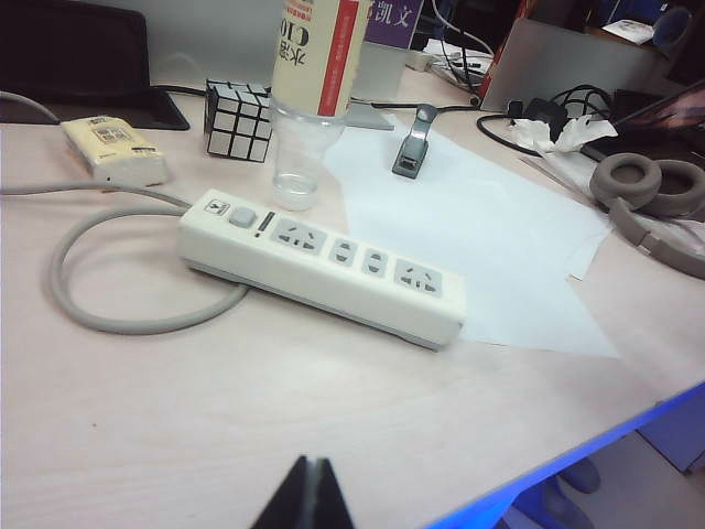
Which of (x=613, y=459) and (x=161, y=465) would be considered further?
(x=613, y=459)

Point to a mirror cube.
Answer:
(238,118)

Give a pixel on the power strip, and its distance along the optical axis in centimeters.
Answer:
(318, 262), 32.3 centimeters

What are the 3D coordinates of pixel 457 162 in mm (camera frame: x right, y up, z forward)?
(128, 139, 671)

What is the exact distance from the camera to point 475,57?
1.156m

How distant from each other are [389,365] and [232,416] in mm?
105

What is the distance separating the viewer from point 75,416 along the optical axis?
23.7 cm

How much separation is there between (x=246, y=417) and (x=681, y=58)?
3.872 feet

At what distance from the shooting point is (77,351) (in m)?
0.268

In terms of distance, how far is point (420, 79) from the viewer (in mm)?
1022

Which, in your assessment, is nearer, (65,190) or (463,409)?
(463,409)

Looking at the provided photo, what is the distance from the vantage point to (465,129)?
809mm

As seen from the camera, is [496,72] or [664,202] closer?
[664,202]

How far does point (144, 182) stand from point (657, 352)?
1.463 feet

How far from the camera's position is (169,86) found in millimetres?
600

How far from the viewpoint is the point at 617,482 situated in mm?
1225

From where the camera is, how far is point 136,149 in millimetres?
404

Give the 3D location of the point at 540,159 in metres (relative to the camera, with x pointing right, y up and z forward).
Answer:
(0.276, 0.165, 0.776)

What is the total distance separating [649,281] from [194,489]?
1.592ft
